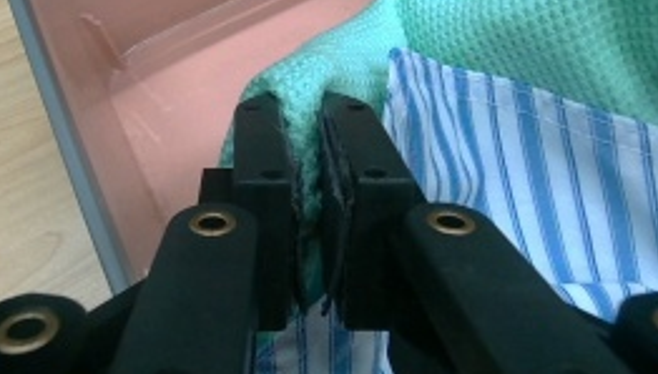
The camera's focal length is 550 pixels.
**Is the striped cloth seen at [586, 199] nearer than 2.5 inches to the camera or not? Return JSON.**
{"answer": false}

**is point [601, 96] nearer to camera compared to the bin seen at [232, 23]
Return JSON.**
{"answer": true}

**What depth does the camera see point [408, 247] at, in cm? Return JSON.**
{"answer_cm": 7.7}

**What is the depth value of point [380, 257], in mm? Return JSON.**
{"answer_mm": 85}

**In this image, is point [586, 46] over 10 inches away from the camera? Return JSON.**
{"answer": false}

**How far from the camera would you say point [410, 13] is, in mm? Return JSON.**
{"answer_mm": 135}

